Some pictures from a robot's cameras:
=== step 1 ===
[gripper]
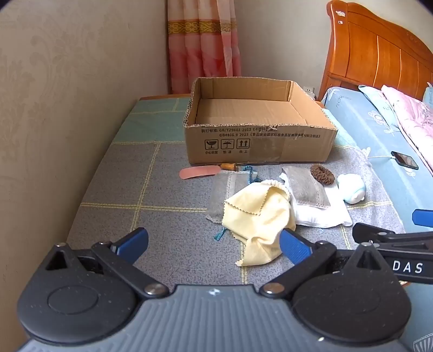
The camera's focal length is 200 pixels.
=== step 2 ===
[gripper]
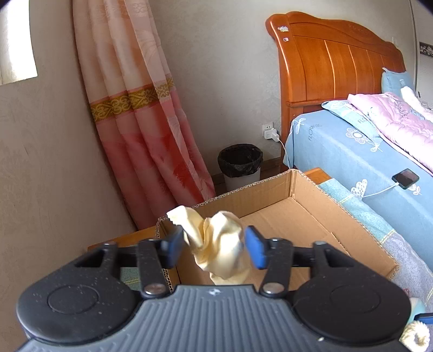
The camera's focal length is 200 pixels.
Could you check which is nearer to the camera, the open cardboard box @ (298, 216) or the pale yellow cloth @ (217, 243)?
The closer one is the pale yellow cloth.
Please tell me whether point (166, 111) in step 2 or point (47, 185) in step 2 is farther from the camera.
Point (166, 111) in step 2 is deeper.
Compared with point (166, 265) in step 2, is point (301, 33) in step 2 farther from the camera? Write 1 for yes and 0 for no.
1
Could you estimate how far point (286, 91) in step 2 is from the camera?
0.979 metres, roughly.
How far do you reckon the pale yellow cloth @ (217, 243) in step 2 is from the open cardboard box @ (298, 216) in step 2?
Approximately 0.241 metres.
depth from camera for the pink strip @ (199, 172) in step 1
Looks like 0.325 metres.
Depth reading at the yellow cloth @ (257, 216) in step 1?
About 0.248 metres from the camera.
